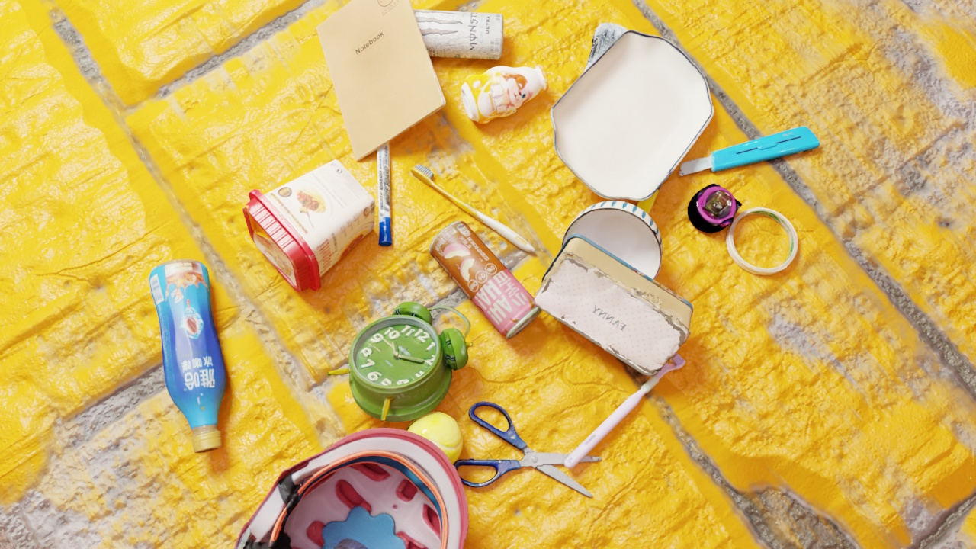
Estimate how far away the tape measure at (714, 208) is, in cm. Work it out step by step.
Edges: (693, 226), (730, 191)
Physical size across the view ≈ 6.2 cm
Size in the image = √((730 - 693)² + (226 - 191)²) = 51 px
Focal length ≈ 700 px
Depth = focal length × physical size / size in the image = 700 × 6.2 / 51 = 85.1 cm
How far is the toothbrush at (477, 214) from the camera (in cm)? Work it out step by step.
Edges: (414, 167), (535, 253)
Physical size across the view ≈ 18.8 cm
Size in the image = √((535 - 414)² + (253 - 167)²) = 148 px
Depth = focal length × physical size / size in the image = 700 × 18.8 / 148 = 88.9 cm
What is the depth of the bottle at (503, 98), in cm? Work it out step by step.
Edges: (462, 104), (544, 76)
Physical size across the view ≈ 11.1 cm
Size in the image = √((544 - 462)² + (104 - 76)²) = 87 px
Depth = focal length × physical size / size in the image = 700 × 11.1 / 87 = 89.3 cm
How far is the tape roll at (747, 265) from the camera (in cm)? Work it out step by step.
Edges: (725, 241), (798, 241)
Physical size across the view ≈ 9.1 cm
Size in the image = 798 - 725 = 73 px
Depth = focal length × physical size / size in the image = 700 × 9.1 / 73 = 87.3 cm
